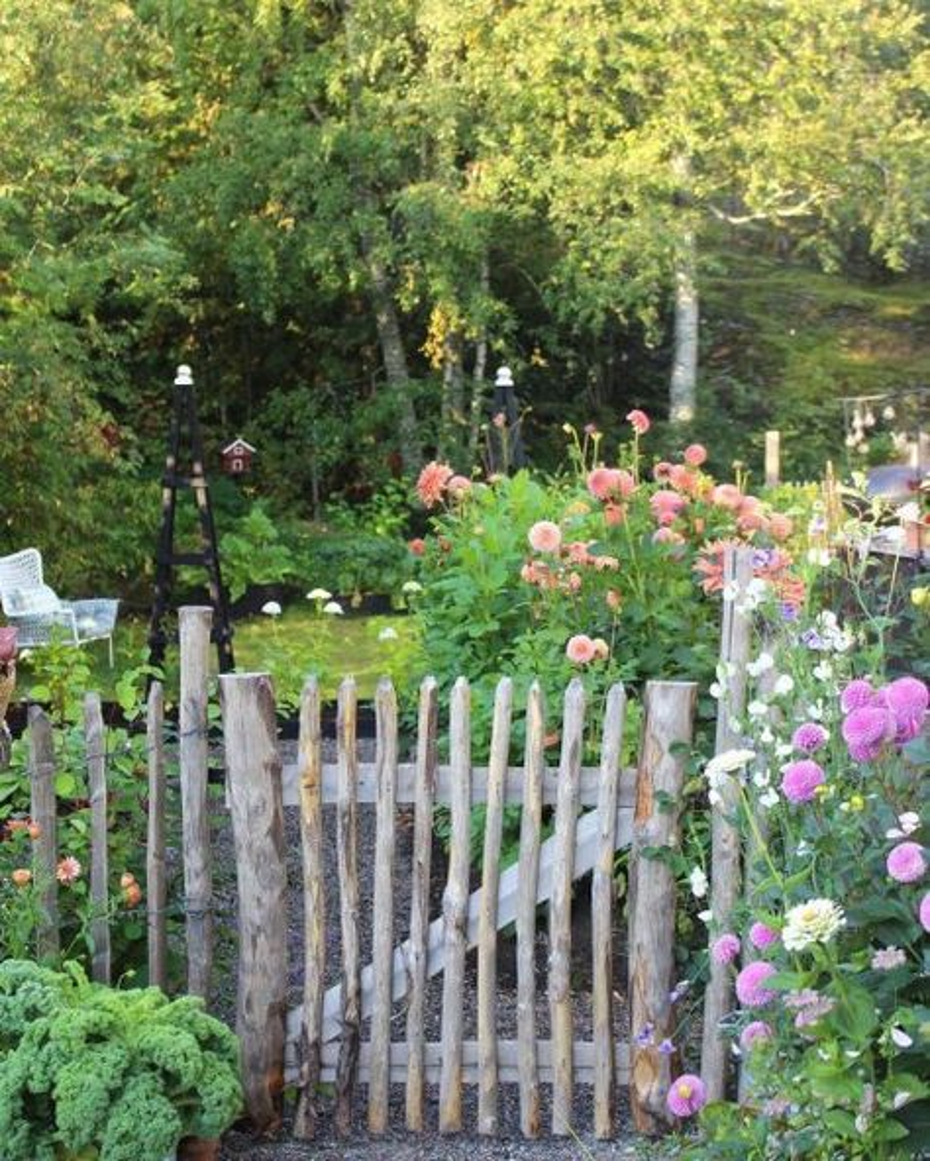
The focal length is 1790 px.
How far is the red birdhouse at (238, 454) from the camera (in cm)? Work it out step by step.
Opposite edges: (238, 437), (238, 476)
Actual size ≈ 30.2 cm
Apparent size = 476 - 437 = 39 px
Distance from the camera = focal length × actual size / apparent size = 1790 × 30.2 / 39 = 1386.1 cm
